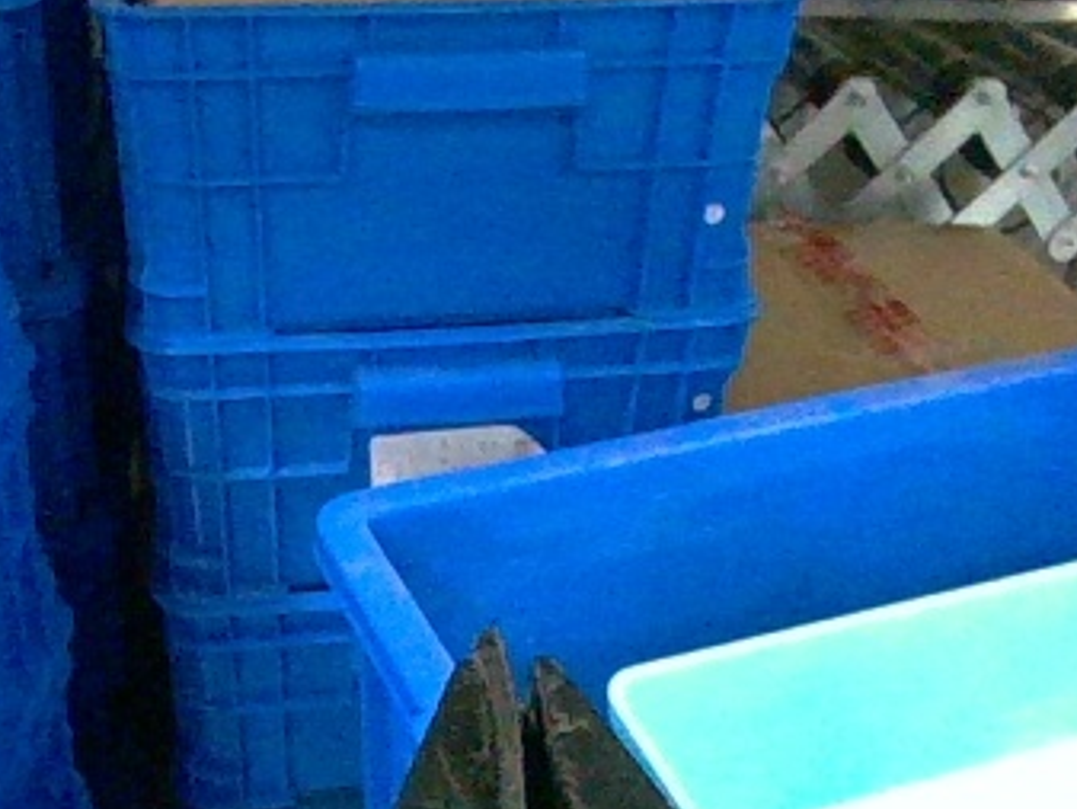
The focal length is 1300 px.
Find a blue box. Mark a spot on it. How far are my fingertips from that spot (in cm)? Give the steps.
Where the fingertips would meet: pixel (502, 714), depth ≈ 10.0 cm
Blue box: pixel (401, 164), depth ≈ 59.0 cm
Forward = object depth - fingertip depth = 59.0 - 10.0 = 49.0 cm
Right of the fingertips ≈ -0.3 cm
Down from the fingertips ≈ -13.9 cm
Total distance = sqrt(forward^2 + right^2 + down^2) = sqrt(49.0^2 + (-0.3)^2 + (-13.9)^2) = 50.9 cm
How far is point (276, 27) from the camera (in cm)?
55.0
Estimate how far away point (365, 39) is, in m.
0.558
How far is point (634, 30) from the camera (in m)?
0.575
